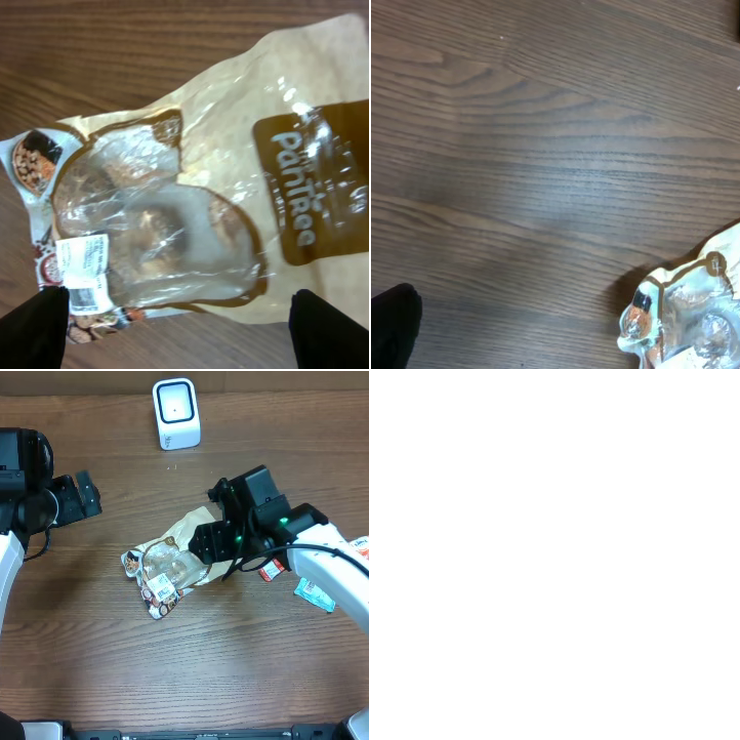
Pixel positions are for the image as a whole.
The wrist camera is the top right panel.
You point straight at the bag at (x=725, y=306) after moving 12.0 centimeters to the right and 15.8 centimeters down.
The along-axis distance from the fingertips to the bag at (x=725, y=306) works out to 15.0 centimeters.
